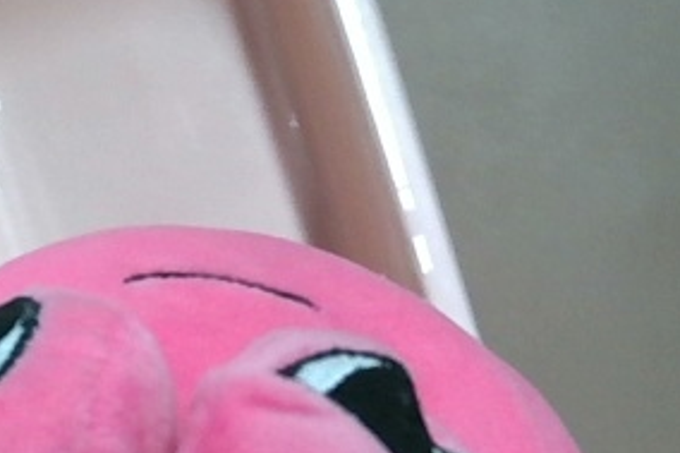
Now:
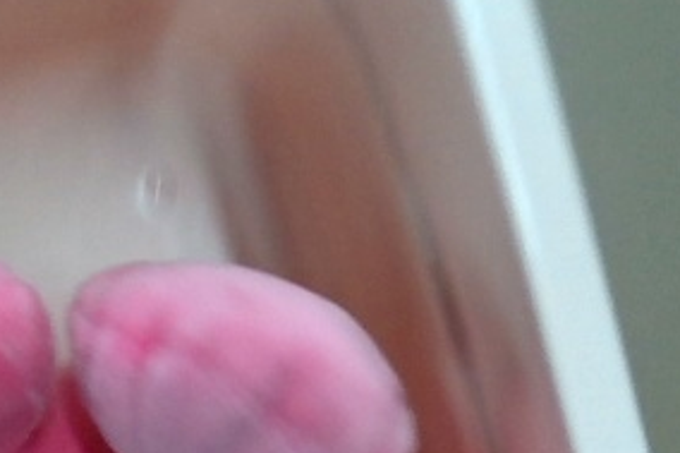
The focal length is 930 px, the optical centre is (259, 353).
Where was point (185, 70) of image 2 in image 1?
out of view
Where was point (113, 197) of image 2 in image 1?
out of view
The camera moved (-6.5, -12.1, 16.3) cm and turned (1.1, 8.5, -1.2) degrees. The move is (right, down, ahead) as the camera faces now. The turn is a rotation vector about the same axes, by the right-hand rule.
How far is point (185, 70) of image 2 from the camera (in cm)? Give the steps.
Same point in image 1: out of view, so can't triangulate
Depth ~ 26.0 cm
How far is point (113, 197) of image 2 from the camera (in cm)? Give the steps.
Same point in image 1: out of view, so can't triangulate
Depth ~ 26.4 cm
